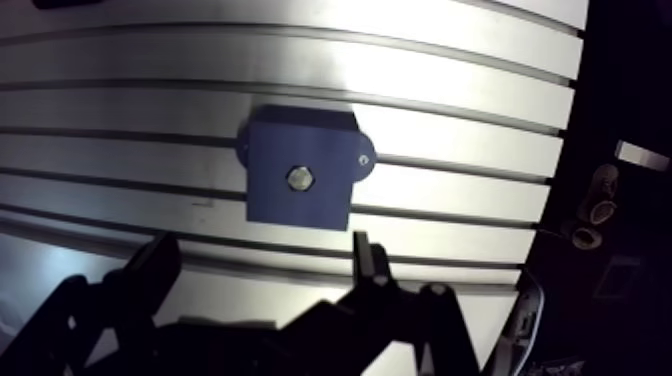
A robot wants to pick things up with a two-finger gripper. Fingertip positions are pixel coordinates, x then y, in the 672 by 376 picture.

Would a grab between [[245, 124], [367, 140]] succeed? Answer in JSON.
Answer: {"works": true}

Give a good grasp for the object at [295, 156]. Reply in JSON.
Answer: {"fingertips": [[243, 160], [363, 173]]}

